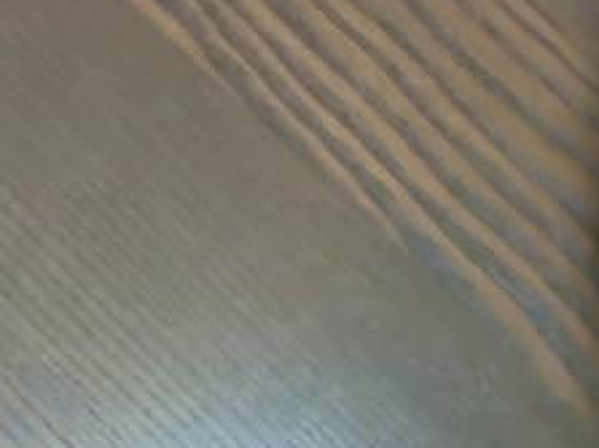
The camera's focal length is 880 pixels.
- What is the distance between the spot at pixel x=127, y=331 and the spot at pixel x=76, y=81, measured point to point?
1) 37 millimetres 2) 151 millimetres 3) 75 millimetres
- 3
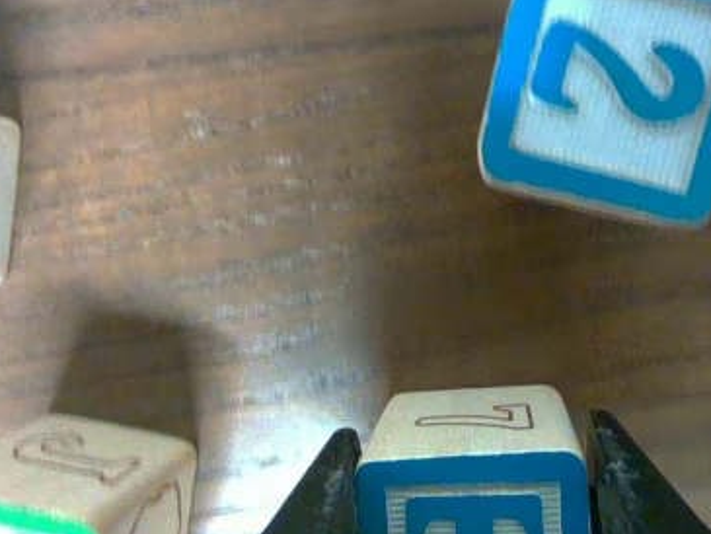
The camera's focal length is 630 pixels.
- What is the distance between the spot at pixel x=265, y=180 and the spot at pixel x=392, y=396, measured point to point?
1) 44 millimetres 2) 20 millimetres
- 1
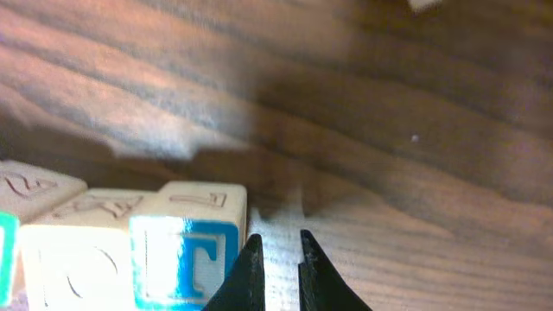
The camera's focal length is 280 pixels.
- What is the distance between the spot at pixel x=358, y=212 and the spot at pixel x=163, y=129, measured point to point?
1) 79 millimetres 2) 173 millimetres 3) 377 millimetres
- 1
